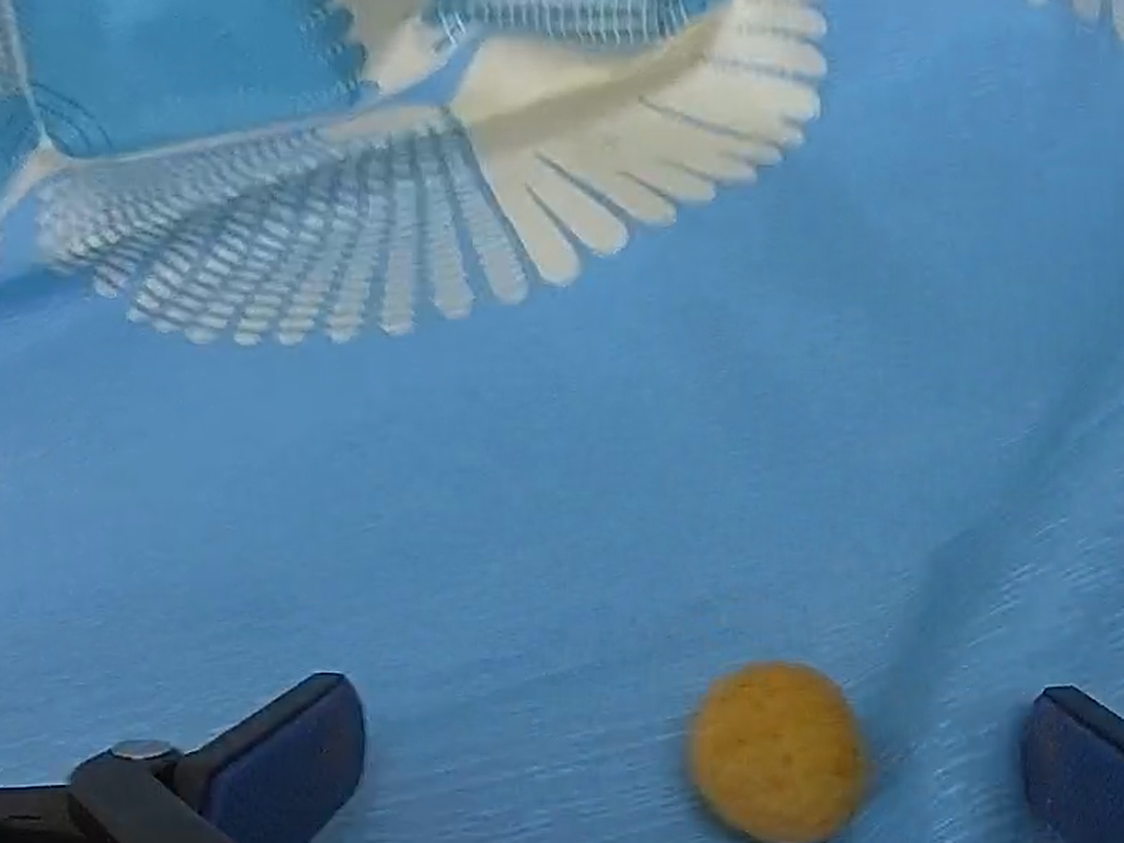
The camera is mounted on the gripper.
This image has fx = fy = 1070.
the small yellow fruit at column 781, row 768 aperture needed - 2.5 cm
